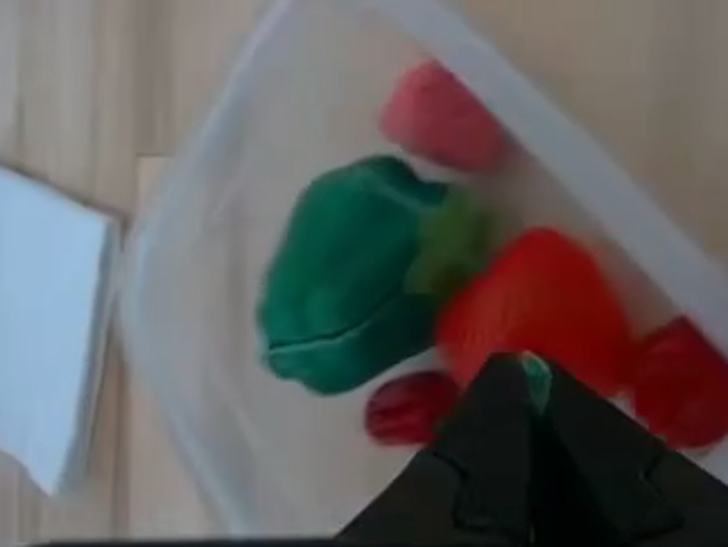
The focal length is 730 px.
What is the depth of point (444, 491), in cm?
6.6
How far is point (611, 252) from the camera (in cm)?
17.6
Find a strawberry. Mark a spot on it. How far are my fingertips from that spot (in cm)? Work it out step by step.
Where the fingertips would meet: at (523, 396), depth ≈ 11.0 cm
Strawberry: at (536, 306), depth ≈ 15.3 cm
Forward = object depth - fingertip depth = 15.3 - 11.0 = 4.3 cm
Right of the fingertips ≈ 0.7 cm
Down from the fingertips ≈ -1.1 cm
Straight-line distance = sqrt(forward^2 + right^2 + down^2) = sqrt(4.3^2 + 0.7^2 + (-1.1)^2) = 4.5 cm
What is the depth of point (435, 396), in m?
0.188
